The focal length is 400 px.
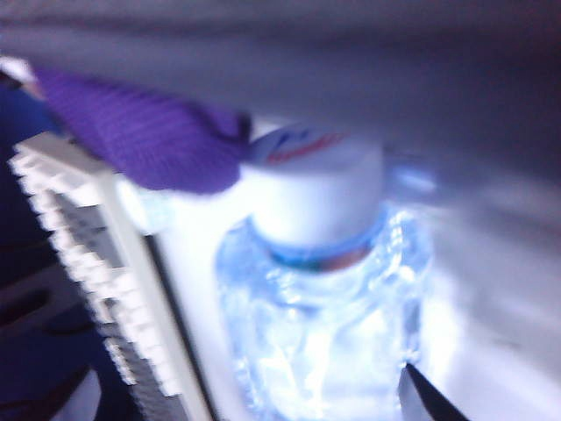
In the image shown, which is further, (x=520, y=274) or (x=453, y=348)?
(x=453, y=348)

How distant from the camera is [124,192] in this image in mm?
267

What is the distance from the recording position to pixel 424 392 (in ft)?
0.280

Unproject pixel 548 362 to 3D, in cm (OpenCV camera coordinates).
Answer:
(6.4, 3.8, 9.8)

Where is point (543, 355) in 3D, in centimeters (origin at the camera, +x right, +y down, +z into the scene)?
(6.3, 3.6, 9.8)

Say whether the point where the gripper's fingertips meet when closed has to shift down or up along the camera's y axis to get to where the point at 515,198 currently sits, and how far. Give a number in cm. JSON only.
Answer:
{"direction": "up", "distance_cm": 3.9}

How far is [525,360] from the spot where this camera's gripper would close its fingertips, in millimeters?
71

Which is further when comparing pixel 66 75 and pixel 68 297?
pixel 68 297

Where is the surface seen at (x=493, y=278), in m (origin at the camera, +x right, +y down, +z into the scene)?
(0.051, 0.017, 0.099)

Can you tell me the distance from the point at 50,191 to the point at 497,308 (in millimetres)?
326

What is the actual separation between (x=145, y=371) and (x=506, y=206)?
0.410 m

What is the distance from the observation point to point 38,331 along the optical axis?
50.3 cm

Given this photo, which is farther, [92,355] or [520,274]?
[92,355]

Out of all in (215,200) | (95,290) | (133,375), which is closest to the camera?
(215,200)

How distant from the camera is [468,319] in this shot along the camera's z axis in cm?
11.1

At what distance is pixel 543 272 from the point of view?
88 mm

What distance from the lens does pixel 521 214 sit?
86 millimetres

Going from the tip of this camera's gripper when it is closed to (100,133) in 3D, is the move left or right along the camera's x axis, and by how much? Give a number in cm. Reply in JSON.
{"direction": "left", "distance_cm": 4.8}

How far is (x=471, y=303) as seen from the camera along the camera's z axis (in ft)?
0.353

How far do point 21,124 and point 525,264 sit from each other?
1.515ft

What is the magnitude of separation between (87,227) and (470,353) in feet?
0.929

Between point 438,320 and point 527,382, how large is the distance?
0.086 feet

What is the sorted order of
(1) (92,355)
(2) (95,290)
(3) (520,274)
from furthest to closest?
(1) (92,355) → (2) (95,290) → (3) (520,274)

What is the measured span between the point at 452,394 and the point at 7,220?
1.511ft

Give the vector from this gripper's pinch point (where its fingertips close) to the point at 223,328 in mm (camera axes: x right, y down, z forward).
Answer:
(-37, 51, 199)

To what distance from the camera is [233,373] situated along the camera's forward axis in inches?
12.73

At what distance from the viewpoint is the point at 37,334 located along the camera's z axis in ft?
1.653
